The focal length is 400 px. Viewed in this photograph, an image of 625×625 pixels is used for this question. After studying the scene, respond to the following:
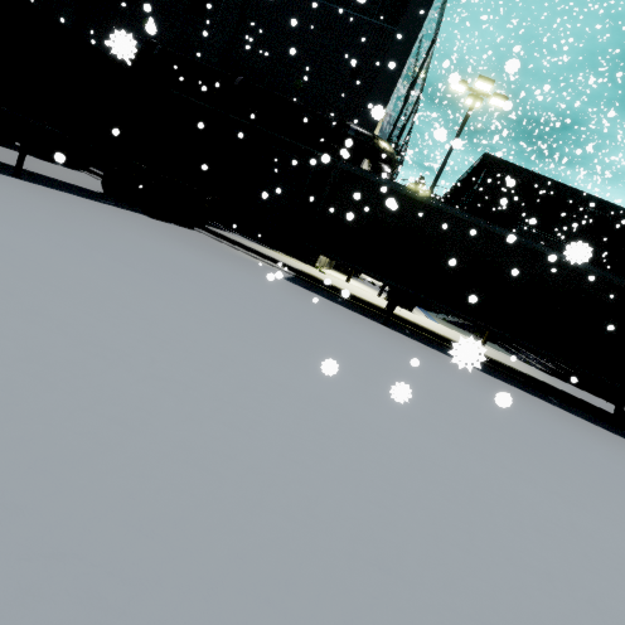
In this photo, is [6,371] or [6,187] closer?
[6,371]

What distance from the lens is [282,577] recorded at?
6.64 feet

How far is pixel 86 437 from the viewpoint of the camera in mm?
2333

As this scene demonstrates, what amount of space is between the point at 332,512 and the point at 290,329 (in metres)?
4.48

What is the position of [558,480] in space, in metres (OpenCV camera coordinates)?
(3.31, 2.28, 5.55)

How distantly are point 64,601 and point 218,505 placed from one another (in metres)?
0.91

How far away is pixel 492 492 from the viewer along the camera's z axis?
4206 mm

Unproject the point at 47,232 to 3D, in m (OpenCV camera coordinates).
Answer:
(-4.16, -1.24, 6.17)

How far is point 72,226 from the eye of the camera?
23.8 ft

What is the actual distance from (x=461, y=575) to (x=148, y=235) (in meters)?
9.53

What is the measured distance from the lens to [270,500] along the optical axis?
253 centimetres

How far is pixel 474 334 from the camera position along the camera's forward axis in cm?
2558

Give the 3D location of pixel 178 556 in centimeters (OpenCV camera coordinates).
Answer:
(-64, 116, 187)

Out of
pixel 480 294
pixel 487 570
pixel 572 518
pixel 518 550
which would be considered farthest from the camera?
pixel 480 294

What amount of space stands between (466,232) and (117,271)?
387 inches

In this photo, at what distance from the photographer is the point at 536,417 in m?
9.21

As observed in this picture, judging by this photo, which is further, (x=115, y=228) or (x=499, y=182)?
(x=499, y=182)

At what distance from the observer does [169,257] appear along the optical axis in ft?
27.5

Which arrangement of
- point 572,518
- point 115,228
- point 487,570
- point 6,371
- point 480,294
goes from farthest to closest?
point 480,294 → point 115,228 → point 572,518 → point 487,570 → point 6,371

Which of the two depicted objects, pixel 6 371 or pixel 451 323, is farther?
pixel 451 323

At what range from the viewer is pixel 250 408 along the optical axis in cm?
358

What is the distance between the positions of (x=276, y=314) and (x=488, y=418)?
13.8ft

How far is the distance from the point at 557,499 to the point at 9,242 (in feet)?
24.3
